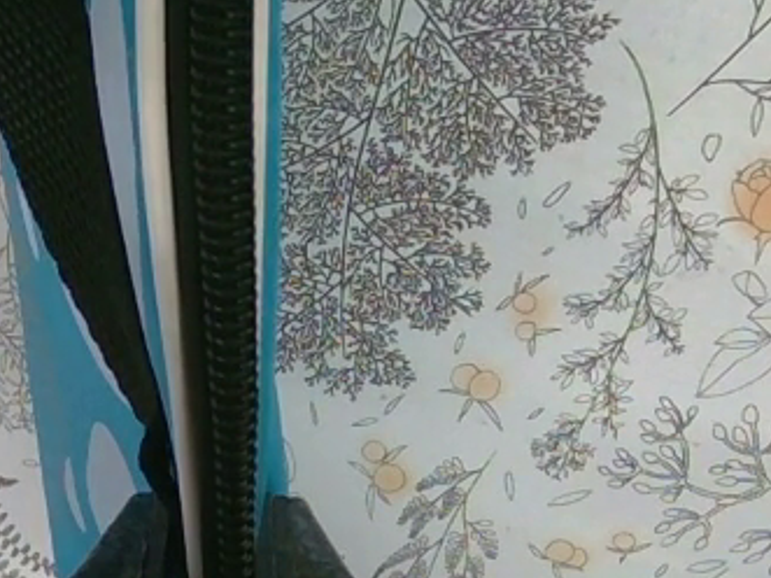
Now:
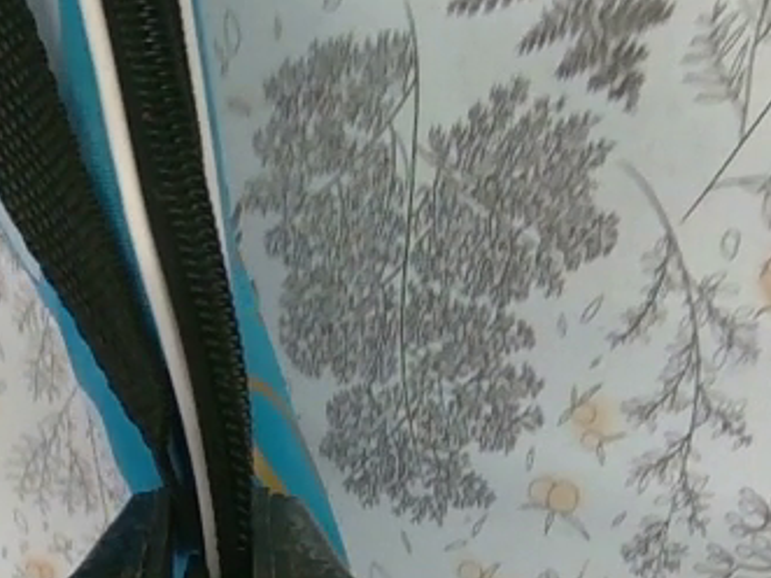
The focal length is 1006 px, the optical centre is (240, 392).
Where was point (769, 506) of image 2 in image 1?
[683, 417]
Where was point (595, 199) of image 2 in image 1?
[585, 77]
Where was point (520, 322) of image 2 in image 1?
[479, 199]
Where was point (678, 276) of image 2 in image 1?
[651, 172]
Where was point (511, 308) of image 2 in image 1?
[473, 182]
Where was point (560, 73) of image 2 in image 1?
out of view
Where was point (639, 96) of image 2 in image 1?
out of view
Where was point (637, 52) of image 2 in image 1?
out of view
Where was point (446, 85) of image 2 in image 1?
out of view
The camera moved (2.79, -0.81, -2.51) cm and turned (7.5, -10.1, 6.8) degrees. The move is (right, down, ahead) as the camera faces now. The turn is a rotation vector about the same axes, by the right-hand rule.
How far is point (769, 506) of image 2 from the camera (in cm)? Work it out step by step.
Match in image 1: (683, 417)
Lens distortion: small
Corrected for the turn = (683, 417) rotated by (-7.5, 10.1, -6.8) degrees = (928, 489)
Parallax in x = 928 − 769 = 159 px
Pixels from centre = 928 − 240 = 688 px
Depth = (focal length × move right − pixels from centre × move ahead) ÷ parallax = (1006 × 2.79 − 688 × (-2.51)) ÷ 159 = (2806.74 − (-1726.88)) ÷ 159 = 4533.62 ÷ 159 = 28.5 cm
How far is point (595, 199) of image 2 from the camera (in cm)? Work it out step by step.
Match in image 1: (585, 77)
Lens distortion: small
Corrected for the turn = (585, 77) rotated by (-7.5, 10.1, -6.8) degrees = (746, 148)
Parallax in x = 746 − 595 = 151 px
Pixels from centre = 746 − 240 = 506 px
Depth = (focal length × move right − pixels from centre × move ahead) ÷ parallax = (1006 × 2.79 − 506 × (-2.51)) ÷ 151 = (2806.74 − (-1270.06)) ÷ 151 = 4076.8 ÷ 151 = 27.0 cm
